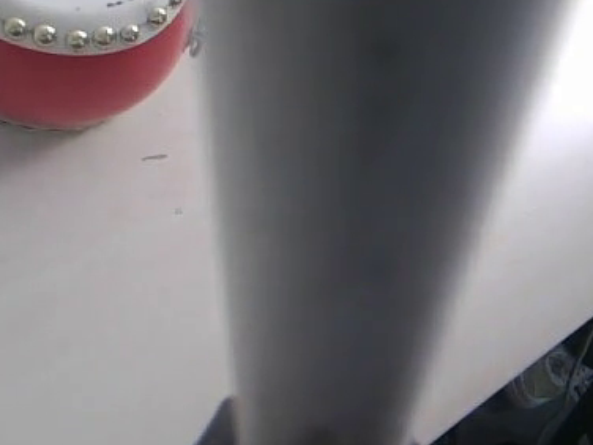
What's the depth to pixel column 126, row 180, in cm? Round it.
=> 42 cm
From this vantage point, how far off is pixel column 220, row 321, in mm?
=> 415 mm
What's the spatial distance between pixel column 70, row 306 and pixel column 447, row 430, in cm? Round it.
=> 22 cm
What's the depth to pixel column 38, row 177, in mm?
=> 400 mm
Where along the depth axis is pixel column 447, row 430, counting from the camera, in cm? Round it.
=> 45 cm
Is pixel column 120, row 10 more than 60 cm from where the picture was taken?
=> no
